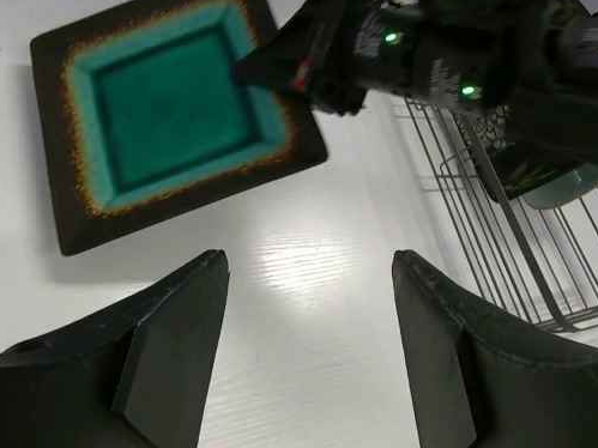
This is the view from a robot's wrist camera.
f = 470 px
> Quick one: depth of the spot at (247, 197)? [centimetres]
45.2 centimetres
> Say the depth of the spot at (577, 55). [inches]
9.3 inches
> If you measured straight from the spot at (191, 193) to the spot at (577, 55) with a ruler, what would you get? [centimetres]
26.0 centimetres
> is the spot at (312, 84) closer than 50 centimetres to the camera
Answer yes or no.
Yes
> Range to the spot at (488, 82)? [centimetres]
25.9 centimetres
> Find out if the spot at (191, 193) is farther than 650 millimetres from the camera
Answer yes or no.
No
